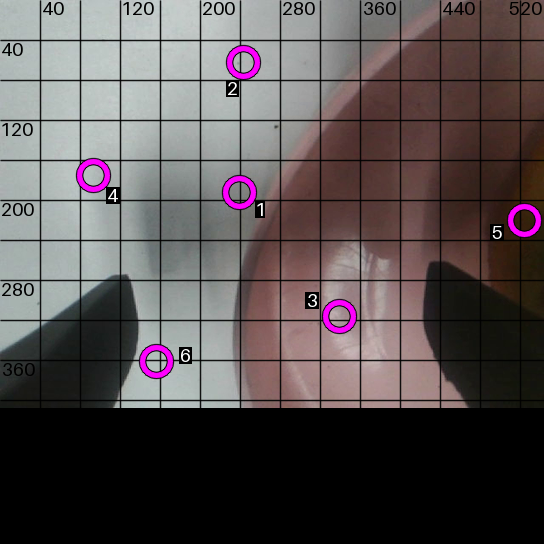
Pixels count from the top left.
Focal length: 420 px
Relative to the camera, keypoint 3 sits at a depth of 5.5 inches.
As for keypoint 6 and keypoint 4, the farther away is keypoint 6.
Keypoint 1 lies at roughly 5.2 inches from the camera.
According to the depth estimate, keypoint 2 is 4.8 inches from the camera.
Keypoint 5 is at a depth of 5.0 inches.
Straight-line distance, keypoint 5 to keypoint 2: 3.7 inches.
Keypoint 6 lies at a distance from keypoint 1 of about 2.7 inches.
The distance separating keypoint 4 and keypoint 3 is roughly 3.5 inches.
